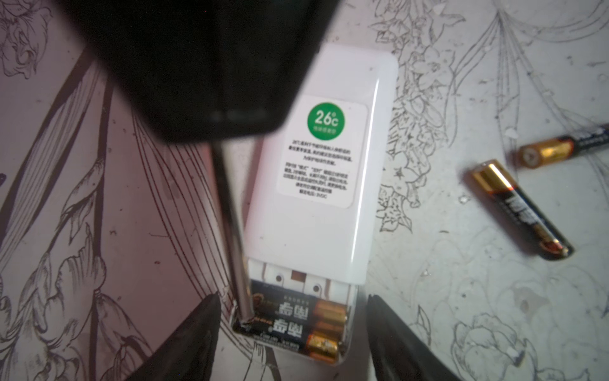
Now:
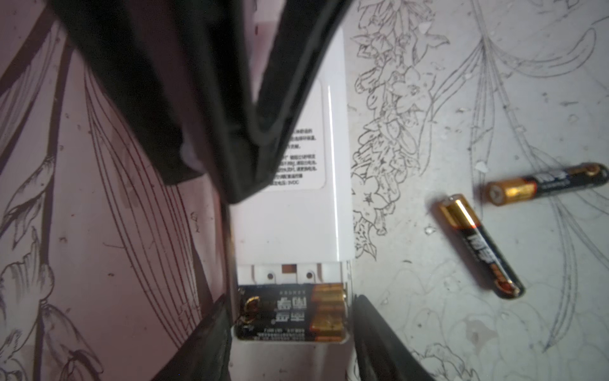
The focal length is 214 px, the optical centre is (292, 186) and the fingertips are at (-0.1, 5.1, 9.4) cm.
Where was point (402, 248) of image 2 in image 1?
[438, 219]
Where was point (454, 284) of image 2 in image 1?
[495, 251]
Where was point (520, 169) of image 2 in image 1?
[552, 132]
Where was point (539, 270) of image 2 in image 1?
[587, 232]
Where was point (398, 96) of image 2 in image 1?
[419, 74]
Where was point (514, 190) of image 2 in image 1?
[549, 150]
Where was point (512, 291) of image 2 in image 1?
[560, 251]
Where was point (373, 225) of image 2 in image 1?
[406, 198]
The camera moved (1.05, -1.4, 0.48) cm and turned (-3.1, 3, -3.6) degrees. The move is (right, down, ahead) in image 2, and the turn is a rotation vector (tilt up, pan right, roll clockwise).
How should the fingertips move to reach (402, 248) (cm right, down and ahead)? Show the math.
In image 1: (438, 219)
Lens distortion: small
Without the rotation = (438, 219) rotated by (3.1, -3, 3.6) degrees = (419, 215)
Shift in y = 215 - 248 = -33 px
Pixels from centre = 215 - 186 = 29 px
Depth = (focal length · move down - pixels from centre · move ahead) / shift = (214 · (-1.4) - 29 · 0.48) / (-33) = (-299.6 - 13.92) / (-33) = -313.52 / (-33) = 9.5 cm
Right of the camera ≈ 4.9 cm
Down from the camera ≈ 2.6 cm
Offset = (right, down, depth) - fingertips = (4.9, 2.6, 9.5) - (-0.1, 5.1, 9.4) = (5.0, -2.5, 0.1) cm
Would the fingertips close on that exact spot? no
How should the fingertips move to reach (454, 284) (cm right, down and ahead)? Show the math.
In image 1: (495, 251)
Lens distortion: small
Without the rotation = (495, 251) rotated by (3.1, -3, 3.6) degrees = (468, 247)
Shift in y = 247 - 284 = -37 px
Pixels from centre = 247 - 186 = 61 px
Depth = (focal length · move down - pixels from centre · move ahead) / shift = (214 · (-1.4) - 61 · 0.48) / (-37) = (-299.6 - 29.28) / (-37) = -328.88 / (-37) = 8.9 cm
Right of the camera ≈ 6.7 cm
Down from the camera ≈ 3.8 cm
Offset = (right, down, depth) - fingertips = (6.7, 3.8, 8.9) - (-0.1, 5.1, 9.4) = (6.8, -1.3, -0.5) cm
Would the fingertips close on that exact spot? no
